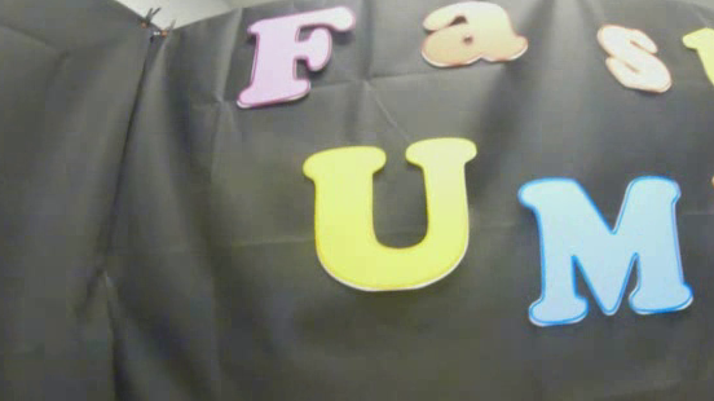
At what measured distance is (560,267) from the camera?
0.75m

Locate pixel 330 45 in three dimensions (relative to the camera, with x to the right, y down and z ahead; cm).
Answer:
(-7.9, -48.1, 105.5)

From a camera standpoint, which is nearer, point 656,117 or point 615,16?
point 656,117

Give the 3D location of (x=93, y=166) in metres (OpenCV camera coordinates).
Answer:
(-0.680, -0.135, 0.917)

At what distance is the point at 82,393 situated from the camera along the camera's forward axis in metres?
0.66

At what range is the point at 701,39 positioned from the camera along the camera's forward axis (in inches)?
34.05

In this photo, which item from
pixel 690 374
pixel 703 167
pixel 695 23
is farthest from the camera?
pixel 695 23

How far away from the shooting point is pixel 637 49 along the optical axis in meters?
0.89

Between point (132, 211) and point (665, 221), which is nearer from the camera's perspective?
point (665, 221)

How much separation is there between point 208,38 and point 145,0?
0.98 m

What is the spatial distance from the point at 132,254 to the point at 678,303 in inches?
50.28

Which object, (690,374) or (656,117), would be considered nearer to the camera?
(690,374)

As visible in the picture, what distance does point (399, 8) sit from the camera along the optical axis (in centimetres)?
107.7

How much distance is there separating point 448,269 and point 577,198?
0.33 m

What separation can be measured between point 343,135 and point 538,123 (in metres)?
0.44

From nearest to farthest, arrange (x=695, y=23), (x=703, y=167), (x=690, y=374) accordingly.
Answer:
(x=690, y=374)
(x=703, y=167)
(x=695, y=23)

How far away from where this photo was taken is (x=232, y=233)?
90.3 cm

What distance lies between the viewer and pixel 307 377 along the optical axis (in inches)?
30.51

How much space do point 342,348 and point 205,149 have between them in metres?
0.65

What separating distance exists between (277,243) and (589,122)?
0.77m

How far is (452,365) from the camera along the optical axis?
28.93 inches

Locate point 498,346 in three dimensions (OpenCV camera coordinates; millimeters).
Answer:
(279, 319, 730)

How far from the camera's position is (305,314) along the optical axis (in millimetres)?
814
